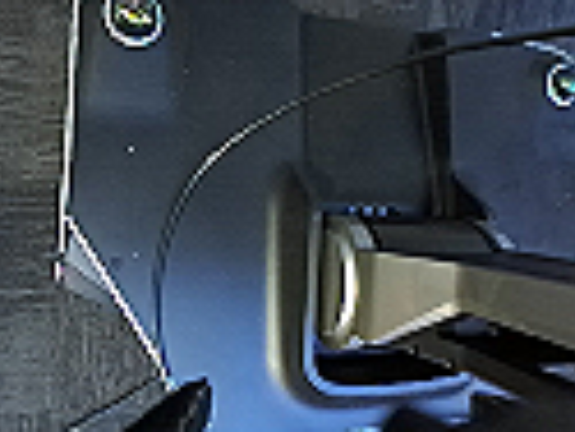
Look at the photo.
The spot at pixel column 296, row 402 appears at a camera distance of 39.7 centimeters.
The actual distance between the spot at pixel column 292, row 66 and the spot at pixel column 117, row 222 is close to 24.0 centimeters.
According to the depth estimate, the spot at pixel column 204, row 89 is 40.3 centimeters from the camera.
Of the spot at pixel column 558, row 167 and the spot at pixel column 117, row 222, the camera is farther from the spot at pixel column 558, row 167.
